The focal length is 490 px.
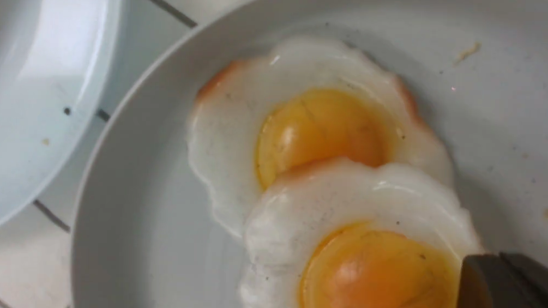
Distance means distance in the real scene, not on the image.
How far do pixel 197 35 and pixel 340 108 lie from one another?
4.3cm

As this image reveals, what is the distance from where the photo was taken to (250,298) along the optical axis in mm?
145

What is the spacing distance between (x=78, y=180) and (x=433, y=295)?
11.8 cm

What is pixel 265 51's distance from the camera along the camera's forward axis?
14.2 centimetres

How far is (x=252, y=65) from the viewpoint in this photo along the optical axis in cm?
14.2

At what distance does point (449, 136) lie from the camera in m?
0.142

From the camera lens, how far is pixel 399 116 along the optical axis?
0.139 m

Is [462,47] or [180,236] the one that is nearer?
[462,47]

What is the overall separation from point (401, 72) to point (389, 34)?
1.1cm

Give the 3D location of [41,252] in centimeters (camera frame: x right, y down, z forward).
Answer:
(-8.0, 3.4, 17.5)

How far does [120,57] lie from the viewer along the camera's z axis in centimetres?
15.8

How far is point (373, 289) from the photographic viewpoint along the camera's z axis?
132 millimetres

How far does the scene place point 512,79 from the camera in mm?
137

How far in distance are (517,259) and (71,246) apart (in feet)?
0.398

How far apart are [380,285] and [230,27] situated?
0.080 meters

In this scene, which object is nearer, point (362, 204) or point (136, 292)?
point (362, 204)

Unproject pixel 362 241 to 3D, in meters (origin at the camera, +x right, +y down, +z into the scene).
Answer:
(0.025, 0.024, 0.135)

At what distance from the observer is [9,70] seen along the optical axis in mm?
166

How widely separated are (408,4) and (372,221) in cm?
6.0

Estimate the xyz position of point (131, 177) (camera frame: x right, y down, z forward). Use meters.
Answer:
(-0.043, 0.007, 0.153)

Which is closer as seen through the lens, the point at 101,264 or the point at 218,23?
the point at 218,23
